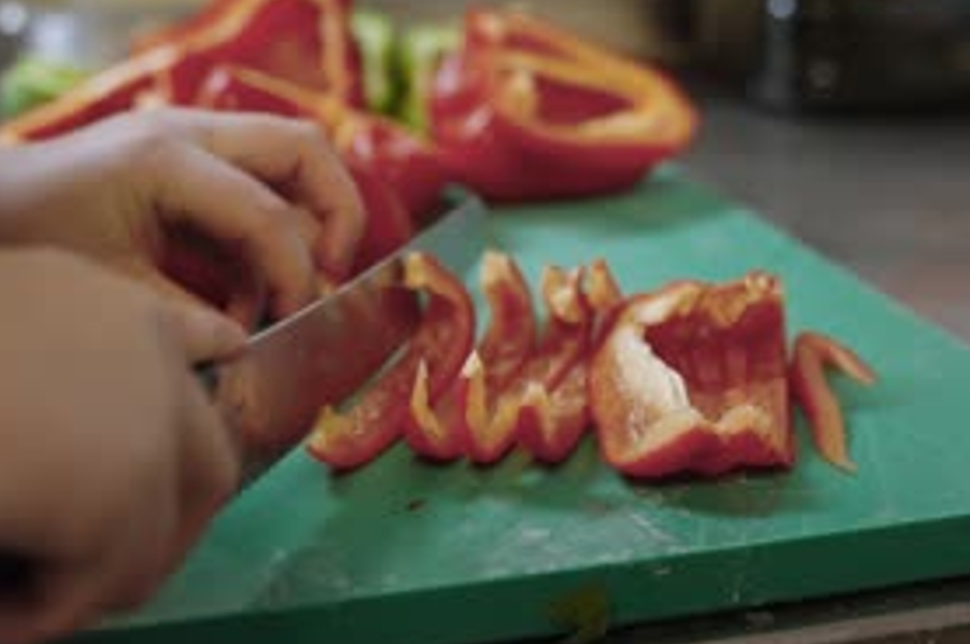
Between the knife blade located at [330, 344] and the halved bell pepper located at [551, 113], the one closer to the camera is the knife blade.
